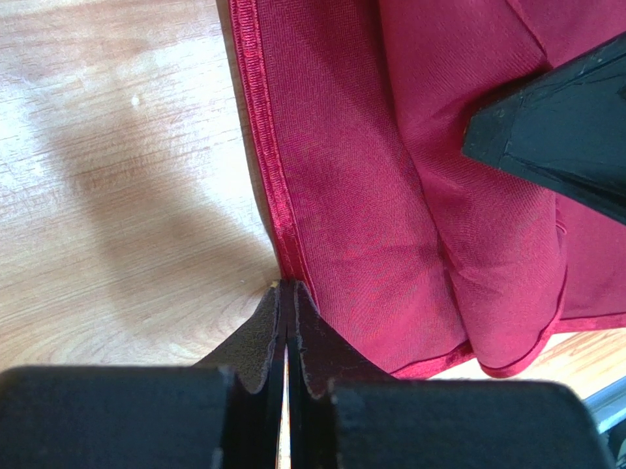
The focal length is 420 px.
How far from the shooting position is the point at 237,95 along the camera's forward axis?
0.400 ft

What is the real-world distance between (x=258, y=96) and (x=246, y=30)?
0.058 ft

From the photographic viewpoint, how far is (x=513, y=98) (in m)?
0.10

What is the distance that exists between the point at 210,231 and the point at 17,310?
60mm

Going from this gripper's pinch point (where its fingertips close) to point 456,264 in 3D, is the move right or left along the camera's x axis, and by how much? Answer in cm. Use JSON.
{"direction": "right", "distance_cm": 6.5}

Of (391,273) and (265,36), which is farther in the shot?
(391,273)

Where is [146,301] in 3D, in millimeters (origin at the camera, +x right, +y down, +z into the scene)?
(-54, 22, 133)

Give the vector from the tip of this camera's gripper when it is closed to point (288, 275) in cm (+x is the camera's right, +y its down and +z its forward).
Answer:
(0.0, -0.6, 0.2)

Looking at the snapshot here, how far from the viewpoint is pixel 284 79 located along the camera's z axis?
0.404ft

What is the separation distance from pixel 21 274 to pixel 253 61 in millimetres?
89

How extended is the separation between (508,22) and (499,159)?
0.04 meters

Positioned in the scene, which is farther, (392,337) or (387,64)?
(392,337)

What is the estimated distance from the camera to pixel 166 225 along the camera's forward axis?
0.13 m

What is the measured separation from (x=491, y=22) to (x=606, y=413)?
318 mm

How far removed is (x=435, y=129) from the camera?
5.26 inches

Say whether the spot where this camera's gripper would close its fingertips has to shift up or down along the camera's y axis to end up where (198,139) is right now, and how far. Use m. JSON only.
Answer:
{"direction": "up", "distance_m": 0.048}

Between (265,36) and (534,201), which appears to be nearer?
(265,36)

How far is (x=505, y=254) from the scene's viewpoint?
6.00 inches

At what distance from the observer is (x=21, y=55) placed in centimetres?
9.6

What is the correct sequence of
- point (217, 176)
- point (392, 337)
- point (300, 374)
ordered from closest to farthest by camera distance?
point (300, 374)
point (217, 176)
point (392, 337)

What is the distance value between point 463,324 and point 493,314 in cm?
2.4

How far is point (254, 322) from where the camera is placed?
104 millimetres

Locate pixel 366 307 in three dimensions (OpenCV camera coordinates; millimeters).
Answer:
(21, 29, 169)

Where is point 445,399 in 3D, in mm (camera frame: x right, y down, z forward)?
(10, 13, 32)

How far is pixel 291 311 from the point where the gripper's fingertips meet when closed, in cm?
3.6

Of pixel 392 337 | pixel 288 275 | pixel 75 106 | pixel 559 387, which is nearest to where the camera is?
pixel 559 387

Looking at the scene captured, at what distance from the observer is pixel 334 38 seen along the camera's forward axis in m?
0.12
